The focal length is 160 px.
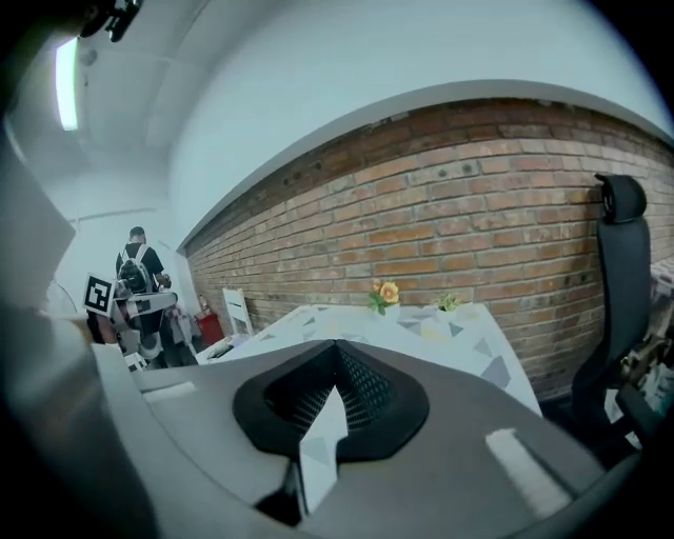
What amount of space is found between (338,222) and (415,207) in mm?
294

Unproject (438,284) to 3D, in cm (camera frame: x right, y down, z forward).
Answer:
(34.7, 7.4, 49.4)

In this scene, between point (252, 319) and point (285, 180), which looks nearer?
point (285, 180)

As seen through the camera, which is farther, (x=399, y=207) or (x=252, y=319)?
(x=252, y=319)

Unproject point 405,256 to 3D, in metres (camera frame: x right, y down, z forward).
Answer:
(0.236, -0.025, 0.530)

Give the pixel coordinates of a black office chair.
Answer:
(621, 275)

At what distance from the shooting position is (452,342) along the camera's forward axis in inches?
12.52

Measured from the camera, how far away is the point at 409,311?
0.53 metres

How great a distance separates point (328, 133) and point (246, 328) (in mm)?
1297

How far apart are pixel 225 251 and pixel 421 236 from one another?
1.34m

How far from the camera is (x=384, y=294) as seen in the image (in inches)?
17.27

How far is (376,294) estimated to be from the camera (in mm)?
467

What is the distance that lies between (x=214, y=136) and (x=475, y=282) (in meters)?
1.59

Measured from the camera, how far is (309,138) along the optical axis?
47.2 cm

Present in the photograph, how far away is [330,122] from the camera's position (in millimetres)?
407

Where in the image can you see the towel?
[319,444]

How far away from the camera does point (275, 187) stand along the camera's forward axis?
2.423 ft

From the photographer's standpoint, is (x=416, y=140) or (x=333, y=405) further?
(x=416, y=140)

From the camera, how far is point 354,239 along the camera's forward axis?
0.61 meters
